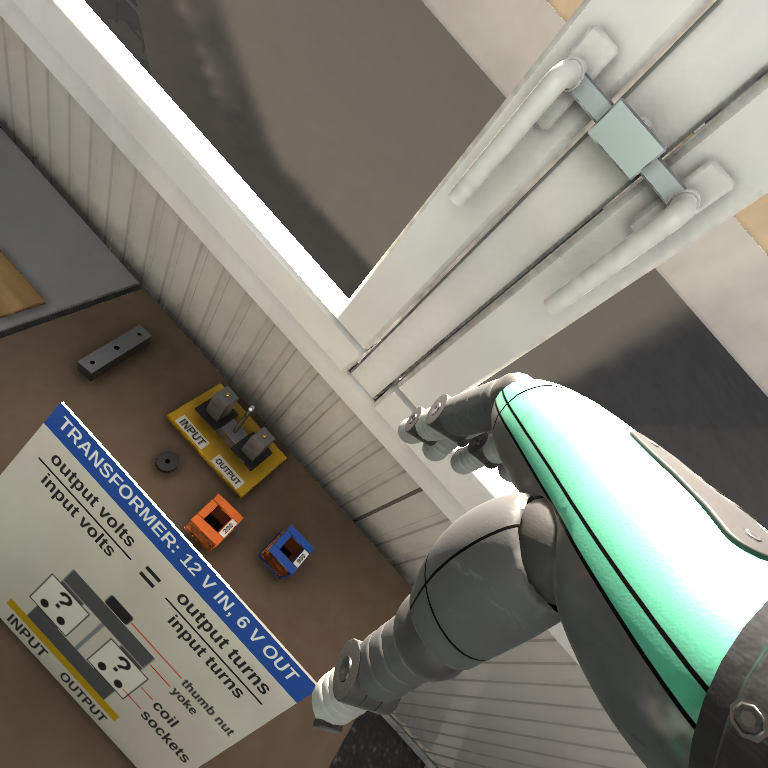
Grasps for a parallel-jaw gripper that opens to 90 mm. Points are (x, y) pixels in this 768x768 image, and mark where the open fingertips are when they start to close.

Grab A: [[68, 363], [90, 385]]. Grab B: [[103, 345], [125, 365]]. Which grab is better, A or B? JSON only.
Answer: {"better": "B", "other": "off_balance"}

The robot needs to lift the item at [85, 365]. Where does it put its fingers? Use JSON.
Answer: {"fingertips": [[97, 342], [140, 363]]}

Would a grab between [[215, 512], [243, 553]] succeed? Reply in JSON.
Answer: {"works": false, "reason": "finger_hits_object"}

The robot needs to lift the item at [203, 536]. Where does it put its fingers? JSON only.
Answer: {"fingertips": [[196, 506], [230, 539]]}

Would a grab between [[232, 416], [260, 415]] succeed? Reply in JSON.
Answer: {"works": true}

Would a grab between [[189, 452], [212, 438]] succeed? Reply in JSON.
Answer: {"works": false, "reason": "finger_hits_object"}

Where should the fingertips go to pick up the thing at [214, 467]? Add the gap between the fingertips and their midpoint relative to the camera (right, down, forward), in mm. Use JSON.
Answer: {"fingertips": [[240, 404], [251, 426]], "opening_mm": 45, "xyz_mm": [-236, 54, 728]}

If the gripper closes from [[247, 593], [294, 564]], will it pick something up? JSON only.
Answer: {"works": false, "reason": "finger_hits_object"}

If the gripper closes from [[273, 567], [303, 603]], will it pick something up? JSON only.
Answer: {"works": false, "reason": "finger_hits_object"}

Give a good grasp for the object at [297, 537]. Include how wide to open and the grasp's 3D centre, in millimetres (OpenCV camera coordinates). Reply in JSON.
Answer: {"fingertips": [[270, 535], [300, 568]], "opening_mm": 79, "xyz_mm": [-172, 294, 747]}

